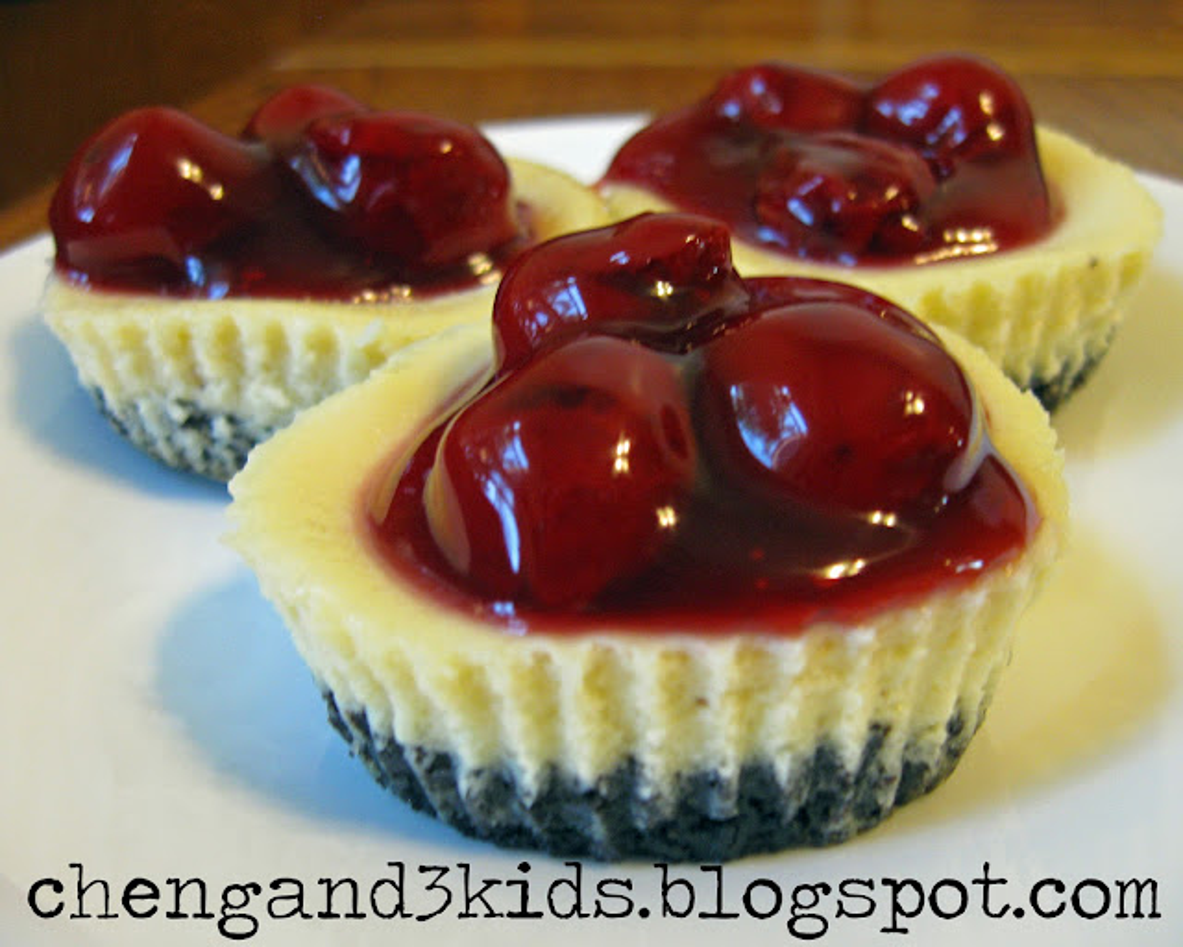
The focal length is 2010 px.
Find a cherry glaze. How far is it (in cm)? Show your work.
Location: (699, 454)
Edges: (378, 476), (993, 448)
Apparent size = sqrt((993 - 378)^2 + (476 - 448)^2) = 616 px
True size: about 4.9 cm
Distance = focal length * true size / apparent size = 2010 * 4.9 / 616 = 16.0 cm
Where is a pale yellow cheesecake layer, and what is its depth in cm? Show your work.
Location: (607, 668)
Edges: (244, 557), (999, 668)
Apparent size = sqrt((999 - 244)^2 + (668 - 557)^2) = 763 px
True size: about 6.2 cm
Distance = focal length * true size / apparent size = 2010 * 6.2 / 763 = 16.3 cm
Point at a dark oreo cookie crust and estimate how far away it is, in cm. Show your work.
Location: (658, 814)
Edges: (353, 753), (925, 792)
Apparent size = sqrt((925 - 353)^2 + (792 - 753)^2) = 573 px
True size: about 4.7 cm
Distance = focal length * true size / apparent size = 2010 * 4.7 / 573 = 16.5 cm
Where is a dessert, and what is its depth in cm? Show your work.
Location: (658, 555)
Edges: (259, 578), (1058, 526)
Apparent size = sqrt((1058 - 259)^2 + (578 - 526)^2) = 801 px
True size: about 6.5 cm
Distance = focal length * true size / apparent size = 2010 * 6.5 / 801 = 16.3 cm
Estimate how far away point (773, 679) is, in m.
0.16
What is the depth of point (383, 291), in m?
0.22
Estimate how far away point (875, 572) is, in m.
0.16
